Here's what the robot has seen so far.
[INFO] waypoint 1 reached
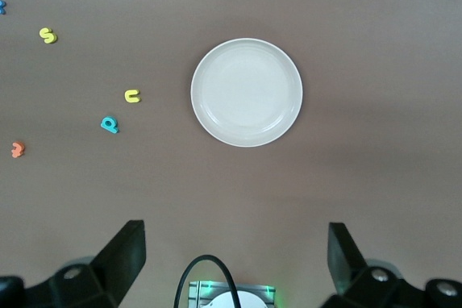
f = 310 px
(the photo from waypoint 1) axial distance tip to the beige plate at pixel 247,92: 42.0 cm
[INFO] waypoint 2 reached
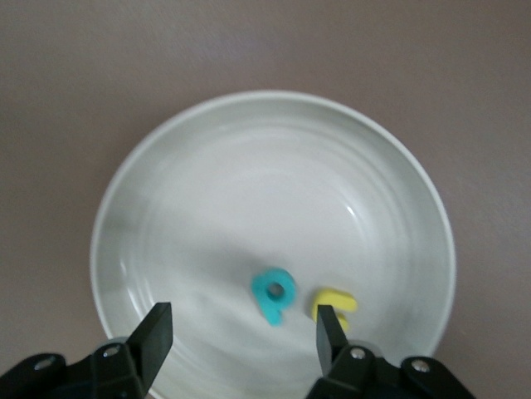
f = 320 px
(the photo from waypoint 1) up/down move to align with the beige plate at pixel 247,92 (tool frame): up: 5.5 cm
